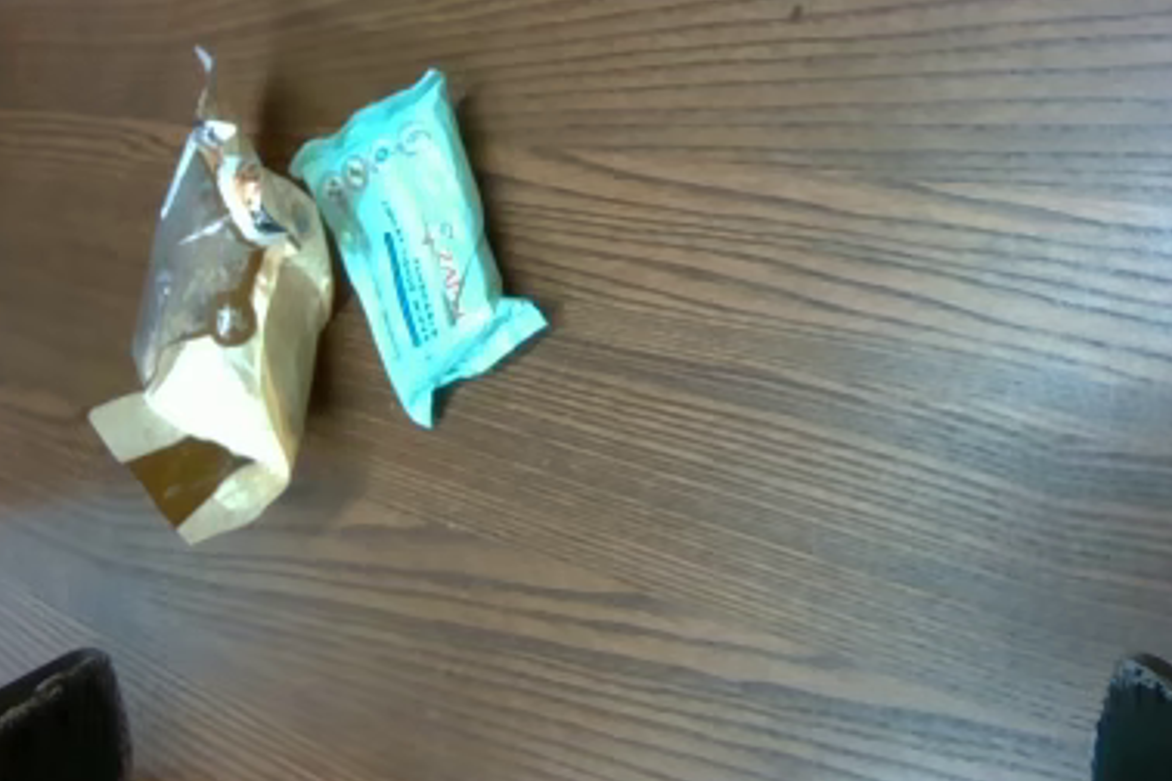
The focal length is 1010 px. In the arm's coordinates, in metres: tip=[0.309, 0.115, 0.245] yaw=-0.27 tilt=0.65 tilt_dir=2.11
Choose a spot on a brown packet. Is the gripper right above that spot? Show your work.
Brown packet: at (203, 435)
Spot straight below the gripper: (998, 454)
Gap right in the picture ≈ -0.304 m
Gap up in the picture ≈ -0.004 m
Picture right, in the arm's axes = (cos(yaw), sin(yaw)) = (cos(-0.27), sin(-0.27)) = (0.964, -0.267)
Picture up, in the arm's axes = (-sin(yaw), cos(yaw)) = (0.267, 0.964)
Move = gap right · picture right + gap up · picture up = -0.304 · (0.964, -0.267) + (-0.004) · (0.267, 0.964) = (-0.294, 0.077) m
Goal = tip + move = (0.309, 0.115) + (-0.294, 0.077) = (0.015, 0.192) m
Distance to move = √((-0.294)² + 0.077²) = 0.304 m
Lined up (within 0.02 m)? 0.304 ≥ 0.02, so no
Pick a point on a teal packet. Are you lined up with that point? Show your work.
Teal packet: at (382, 172)
Spot straight below the gripper: (998, 454)
Gap right in the picture ≈ -0.231 m
Gap up in the picture ≈ 0.103 m
Picture right, in the arm's axes = (cos(yaw), sin(yaw)) = (cos(-0.27), sin(-0.27)) = (0.964, -0.267)
Picture up, in the arm's axes = (-sin(yaw), cos(yaw)) = (0.267, 0.964)
Move = gap right · picture right + gap up · picture up = -0.231 · (0.964, -0.267) + 0.103 · (0.267, 0.964) = (-0.195, 0.161) m
Goal = tip + move = (0.309, 0.115) + (-0.195, 0.161) = (0.114, 0.276) m
Distance to move = √((-0.195)² + 0.161²) = 0.253 m
Lined up (within 0.02 m)? 0.253 ≥ 0.02, so no
